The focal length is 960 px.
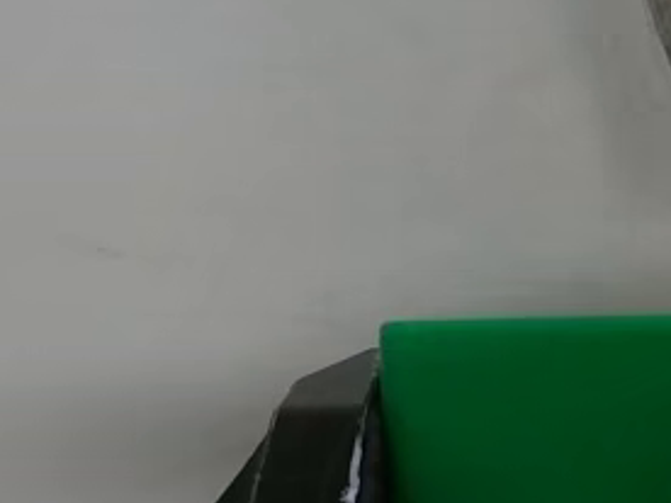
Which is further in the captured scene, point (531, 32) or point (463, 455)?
point (531, 32)

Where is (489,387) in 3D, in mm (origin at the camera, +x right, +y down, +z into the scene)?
(13, 11, 78)

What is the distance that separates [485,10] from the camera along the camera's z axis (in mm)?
111

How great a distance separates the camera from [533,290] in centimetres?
10.4

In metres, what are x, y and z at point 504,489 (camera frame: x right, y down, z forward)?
(0.014, 0.020, 0.078)

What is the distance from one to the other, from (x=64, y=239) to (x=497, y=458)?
60 millimetres

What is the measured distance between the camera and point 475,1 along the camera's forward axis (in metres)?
0.11

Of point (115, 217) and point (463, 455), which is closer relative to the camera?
point (463, 455)

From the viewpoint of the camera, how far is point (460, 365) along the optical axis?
0.258ft

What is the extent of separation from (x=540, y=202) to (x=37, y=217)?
0.06 meters

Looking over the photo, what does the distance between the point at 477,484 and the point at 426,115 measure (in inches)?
1.87

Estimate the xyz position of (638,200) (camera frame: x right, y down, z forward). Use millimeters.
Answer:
(34, -6, 104)

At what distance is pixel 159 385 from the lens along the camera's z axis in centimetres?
10.9

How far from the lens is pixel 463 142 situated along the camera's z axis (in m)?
0.11

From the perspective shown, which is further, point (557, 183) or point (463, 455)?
point (557, 183)

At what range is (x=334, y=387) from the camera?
0.271 ft

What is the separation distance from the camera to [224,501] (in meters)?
0.07

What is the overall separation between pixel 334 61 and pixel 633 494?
0.06m

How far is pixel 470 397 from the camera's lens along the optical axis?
78 mm

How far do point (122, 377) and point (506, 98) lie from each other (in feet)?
0.18

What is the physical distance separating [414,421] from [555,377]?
12 millimetres
